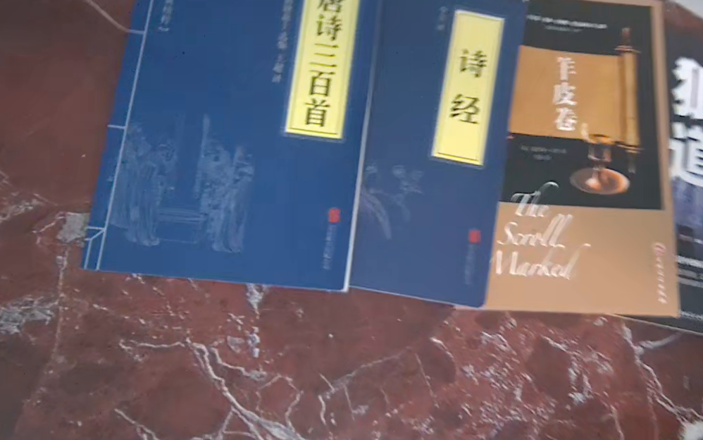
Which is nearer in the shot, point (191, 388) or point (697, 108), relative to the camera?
point (191, 388)

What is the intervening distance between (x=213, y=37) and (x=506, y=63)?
170mm

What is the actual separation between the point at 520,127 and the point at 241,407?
0.223 meters

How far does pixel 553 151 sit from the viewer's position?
290mm

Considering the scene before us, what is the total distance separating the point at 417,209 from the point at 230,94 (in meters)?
0.118

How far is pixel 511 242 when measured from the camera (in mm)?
285

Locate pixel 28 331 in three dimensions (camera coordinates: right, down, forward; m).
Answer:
(-0.150, 0.049, 0.271)

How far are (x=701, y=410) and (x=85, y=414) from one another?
1.262 feet

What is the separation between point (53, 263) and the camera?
0.274m

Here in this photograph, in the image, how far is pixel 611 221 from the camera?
281mm

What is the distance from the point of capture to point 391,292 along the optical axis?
0.273 meters

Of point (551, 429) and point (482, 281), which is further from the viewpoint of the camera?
point (551, 429)

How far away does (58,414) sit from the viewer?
26.9 centimetres

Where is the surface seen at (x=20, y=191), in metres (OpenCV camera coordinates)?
(-0.158, -0.015, 0.275)

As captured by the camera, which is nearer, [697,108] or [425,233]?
[425,233]

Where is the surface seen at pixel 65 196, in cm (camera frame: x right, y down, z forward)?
(-13.9, -1.2, 27.7)

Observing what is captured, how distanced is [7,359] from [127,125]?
0.117m

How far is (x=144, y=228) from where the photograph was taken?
269mm

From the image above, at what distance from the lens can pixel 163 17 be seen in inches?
11.00

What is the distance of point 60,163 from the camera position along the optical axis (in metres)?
0.278

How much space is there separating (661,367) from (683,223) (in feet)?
0.324
